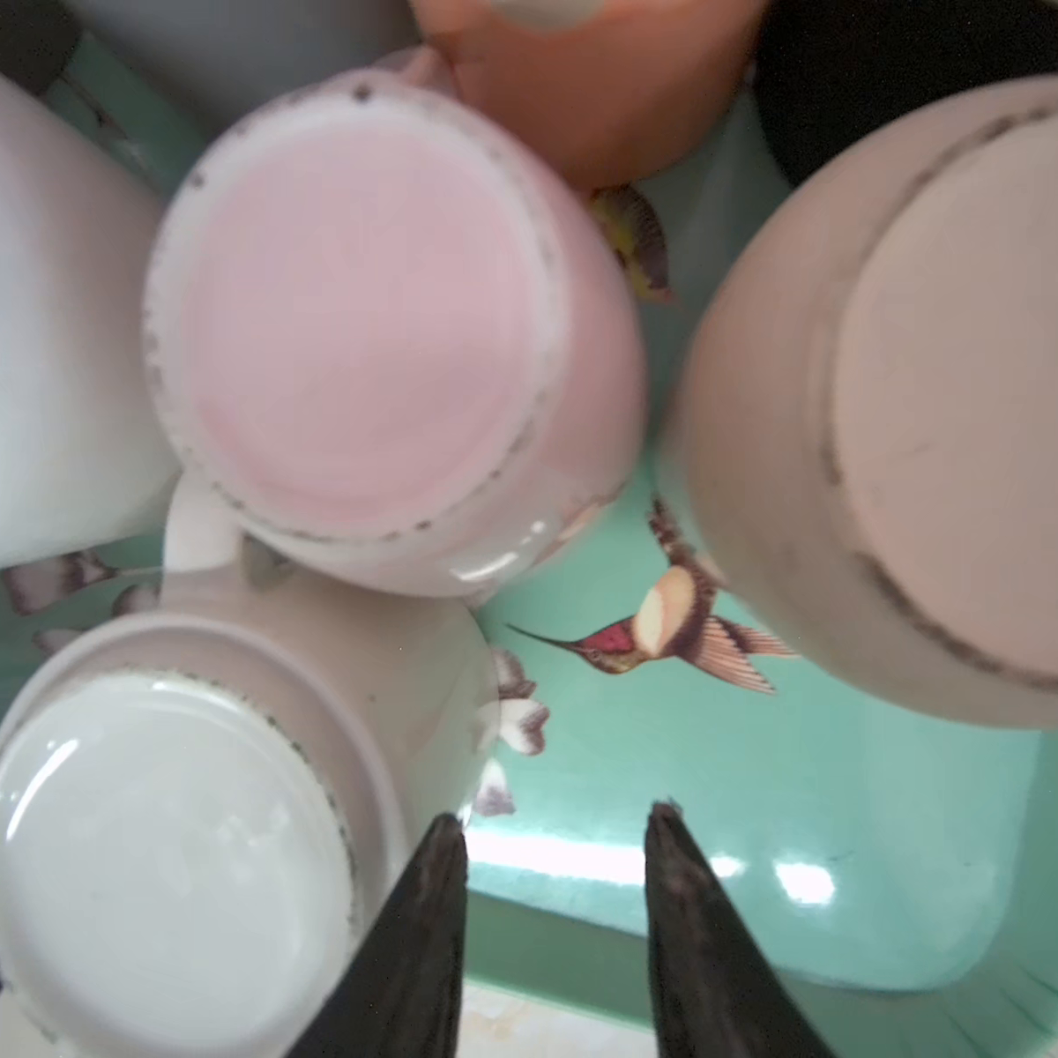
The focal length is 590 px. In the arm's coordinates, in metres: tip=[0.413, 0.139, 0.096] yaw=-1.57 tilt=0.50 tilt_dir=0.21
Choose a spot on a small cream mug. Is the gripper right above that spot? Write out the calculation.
Small cream mug: pixel (168, 843)
Where the gripper would land: (588, 701)
Error right in the picture ~ -0.064 m
Error up in the picture ~ -0.001 m
Picture right, in the arm's axes = (cos(yaw), sin(yaw)) = (cos(-1.57), sin(-1.57)) = (0.001, -1.000)
Picture up, in the arm's axes = (-sin(yaw), cos(yaw)) = (1.000, 0.001)
Move = error right * picture right + error up * picture up = -0.064 * (0.001, -1.000) + (-0.001) * (1.000, 0.001) = (-0.001, 0.064) m
New position = tip + move = (0.413, 0.139) + (-0.001, 0.064) = (0.412, 0.203) m
Length of the move = sqrt((-0.001)**2 + 0.064**2) = 0.064 m
Lined up (within 0.02 m)? 0.064 >= 0.02, so no
